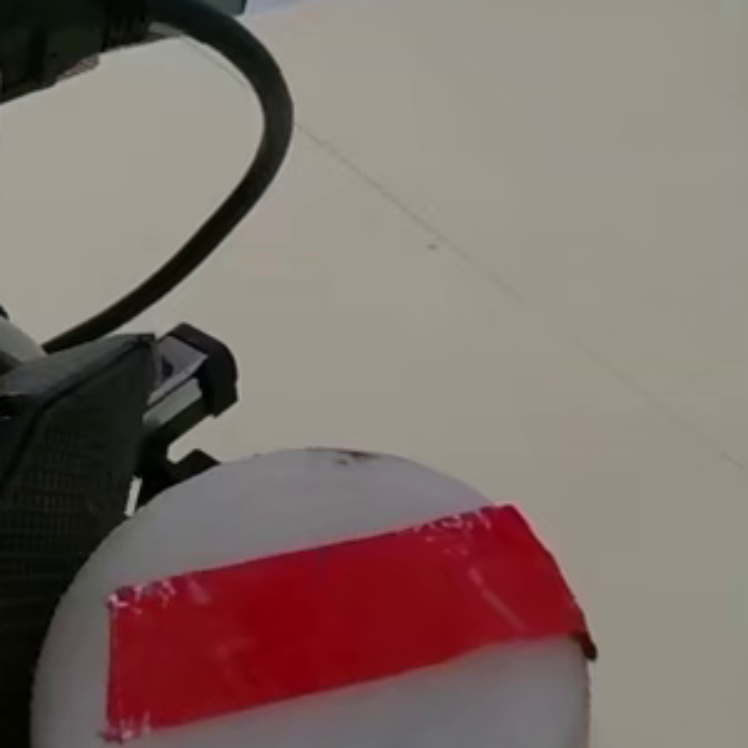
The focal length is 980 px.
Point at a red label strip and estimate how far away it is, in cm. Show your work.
Location: (245, 634)
Endpoints: (109, 658), (561, 578)
Size in the image = sqrt((561 - 109)^2 + (658 - 578)^2) = 459 px
True size: about 3.5 cm
Distance from the camera = focal length * true size / size in the image = 980 * 3.5 / 459 = 7.5 cm
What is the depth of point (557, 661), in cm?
7.2
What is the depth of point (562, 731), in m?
0.071
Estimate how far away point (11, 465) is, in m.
0.072
